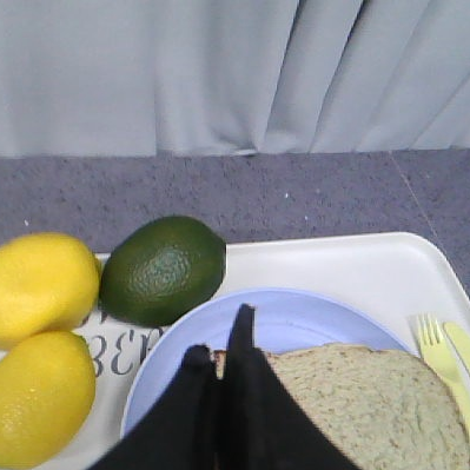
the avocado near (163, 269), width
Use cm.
approximately 6.0 cm

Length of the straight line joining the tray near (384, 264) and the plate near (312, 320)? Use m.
approximately 0.101 m

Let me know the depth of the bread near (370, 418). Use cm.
approximately 32.7 cm

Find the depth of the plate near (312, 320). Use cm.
approximately 42.7 cm

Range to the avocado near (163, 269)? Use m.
approximately 0.352 m

